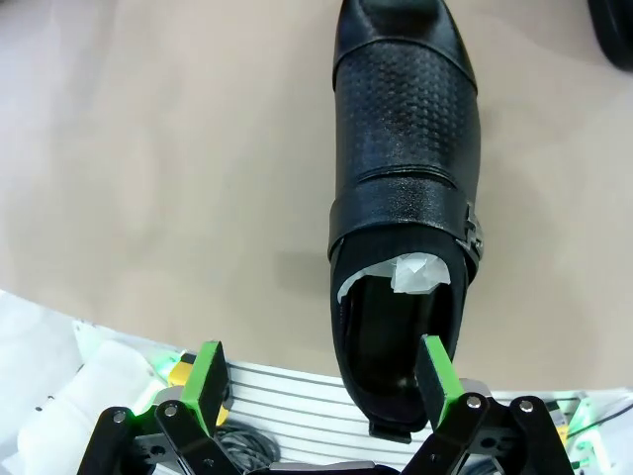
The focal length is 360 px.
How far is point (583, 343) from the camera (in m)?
0.23
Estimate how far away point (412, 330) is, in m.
0.18
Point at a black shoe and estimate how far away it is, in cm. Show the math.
Position in the image: (406, 88)
Edge pixels: (330, 220), (476, 220)
Apparent size = 476 - 330 = 146 px
Actual size: about 6.8 cm
Depth = focal length * actual size / apparent size = 360 * 6.8 / 146 = 16.8 cm
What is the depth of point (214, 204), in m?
0.26
